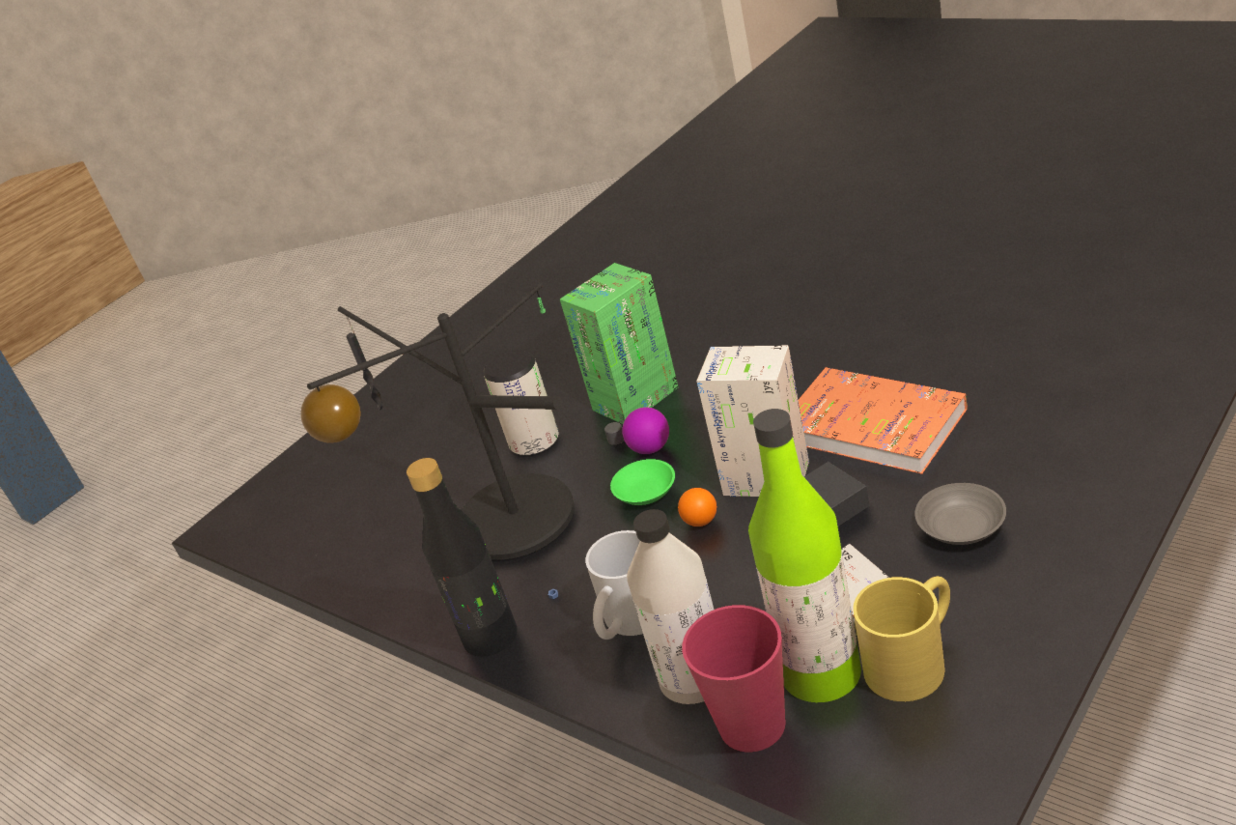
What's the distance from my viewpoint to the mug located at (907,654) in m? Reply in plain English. Along the camera's viewing axis, the mug located at (907,654) is 1.09 meters out.
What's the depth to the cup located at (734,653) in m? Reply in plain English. The range from the camera to the cup located at (734,653) is 1.14 meters.
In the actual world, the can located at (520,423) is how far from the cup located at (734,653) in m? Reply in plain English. The direct distance between the can located at (520,423) and the cup located at (734,653) works out to 0.50 meters.
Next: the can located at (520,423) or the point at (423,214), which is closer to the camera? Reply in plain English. Of the can located at (520,423) and the point at (423,214), the one in front from the camera's view is the can located at (520,423).
